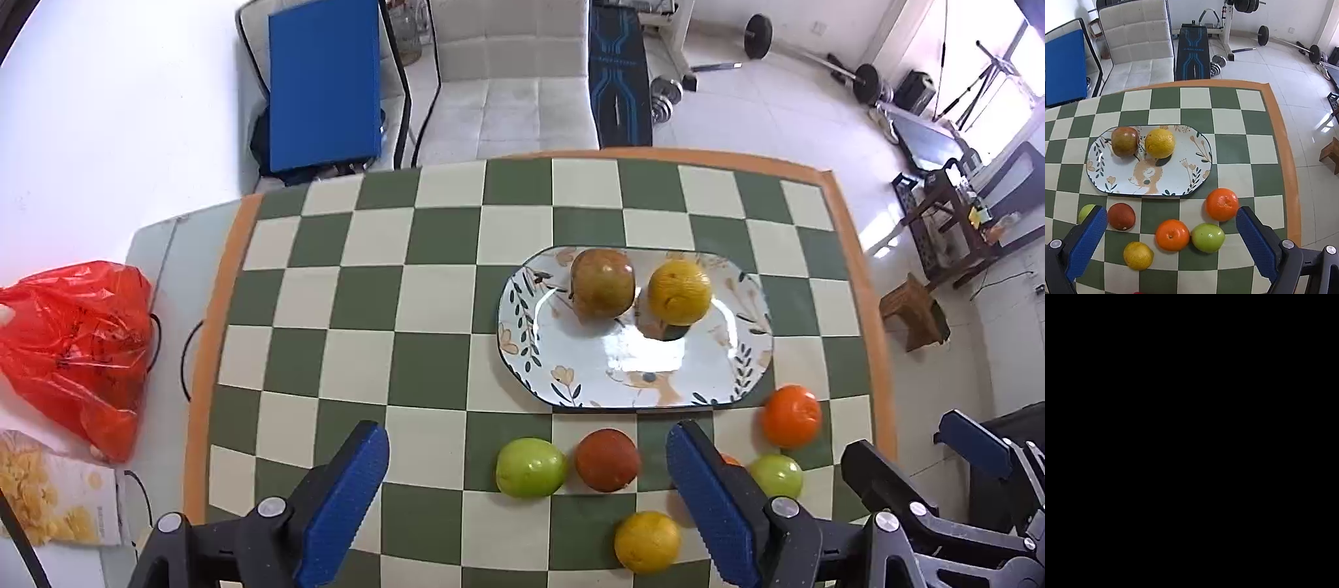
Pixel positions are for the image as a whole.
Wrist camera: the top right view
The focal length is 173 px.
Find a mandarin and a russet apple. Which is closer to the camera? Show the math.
Mandarin: pixel (1172, 235), depth ≈ 28.3 cm
Russet apple: pixel (1125, 141), depth ≈ 33.7 cm
Comparison: 28.3 < 33.7
Closer to the camera: mandarin
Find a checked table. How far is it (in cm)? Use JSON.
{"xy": [1228, 143], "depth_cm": 38.5}
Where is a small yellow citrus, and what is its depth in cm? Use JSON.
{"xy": [1138, 255], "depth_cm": 27.2}
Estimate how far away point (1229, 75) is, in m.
1.42
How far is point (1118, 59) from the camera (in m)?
0.94
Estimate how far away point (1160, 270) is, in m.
0.30
